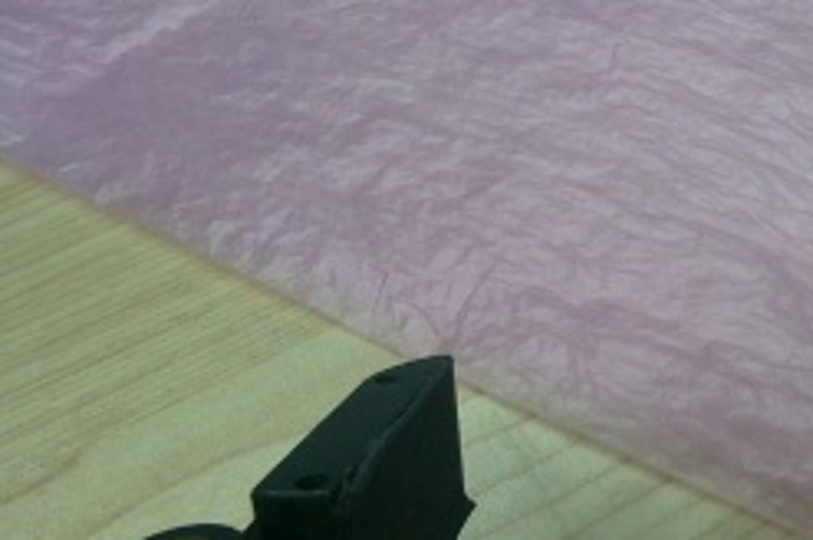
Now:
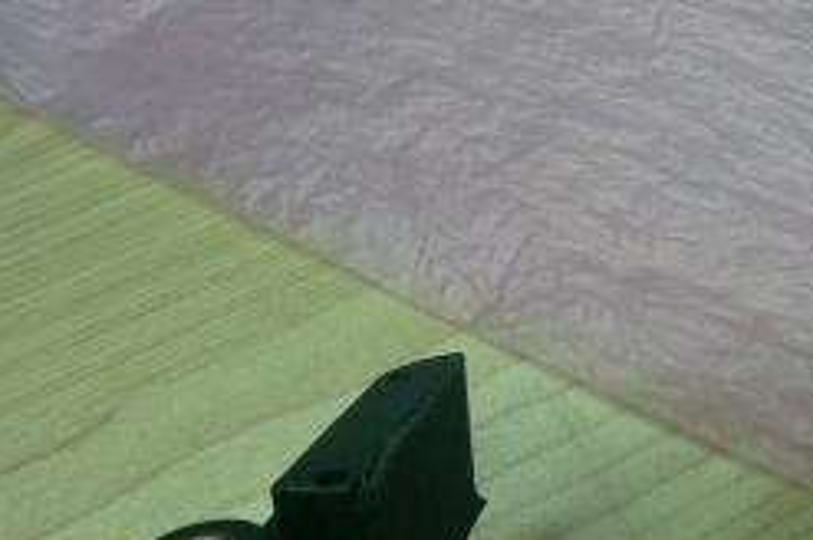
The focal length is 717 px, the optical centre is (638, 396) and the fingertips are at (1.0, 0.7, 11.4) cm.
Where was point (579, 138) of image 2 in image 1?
[536, 172]
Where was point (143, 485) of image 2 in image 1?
[107, 526]
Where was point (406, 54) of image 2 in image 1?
[368, 93]
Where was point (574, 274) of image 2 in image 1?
[529, 308]
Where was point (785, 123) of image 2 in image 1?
[736, 153]
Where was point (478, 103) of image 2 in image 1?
[439, 140]
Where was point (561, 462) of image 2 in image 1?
[516, 494]
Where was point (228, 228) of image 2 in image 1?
[193, 270]
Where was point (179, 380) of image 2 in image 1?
[144, 420]
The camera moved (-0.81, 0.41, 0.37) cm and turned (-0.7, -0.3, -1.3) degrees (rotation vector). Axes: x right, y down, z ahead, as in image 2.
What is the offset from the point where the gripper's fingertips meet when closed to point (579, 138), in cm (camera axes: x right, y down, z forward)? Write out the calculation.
In image 1: (536, 172)
Lens distortion: small
Corrected for the turn = (536, 172) rotated by (0.7, 0.3, 1.3) degrees = (545, 160)
Parallax in x = 545 - 579 = -34 px
Pixels from centre = 545 - 638 = -93 px
Depth = (focal length · move right - pixels from centre · move ahead) / parallax = (717 · (-0.81) - (-93) · 0.37) / (-34) = (-580.77 - (-34.41)) / (-34) = -546.36 / (-34) = 16.1 cm
Right of the camera = (x - centre x) · depth / focal length = (579 - 638) · 16.1 / 717 = -1.3 cm
Down from the camera = (y - centre y) · depth / focal length = (138 - 396) · 16.1 / 717 = -5.8 cm
From the fingertips = (right, down, depth) - fingertips = (-1.3, -5.8, 16.1) - (1.0, 0.7, 11.4) = (-2.3, -6.5, 4.7) cm
Between the fingers? no
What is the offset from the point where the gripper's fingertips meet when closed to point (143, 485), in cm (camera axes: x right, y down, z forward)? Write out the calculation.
In image 1: (107, 526)
Lens distortion: small
Corrected for the turn = (107, 526) rotated by (0.7, 0.3, 1.3) degrees = (111, 505)
Parallax in x = 111 - 143 = -32 px
Pixels from centre = 111 - 638 = -527 px
Depth = (focal length · move right - pixels from centre · move ahead) / parallax = (717 · (-0.81) - (-527) · 0.37) / (-32) = (-580.77 - (-194.99)) / (-32) = -385.78 / (-32) = 12.1 cm
Right of the camera = (x - centre x) · depth / focal length = (143 - 638) · 12.1 / 717 = -8.4 cm
Down from the camera = (y - centre y) · depth / focal length = (485 - 396) · 12.1 / 717 = 1.5 cm
From the fingertips = (right, down, depth) - fingertips = (-8.4, 1.5, 12.1) - (1.0, 0.7, 11.4) = (-9.4, 0.8, 0.7) cm
Between the fingers? no
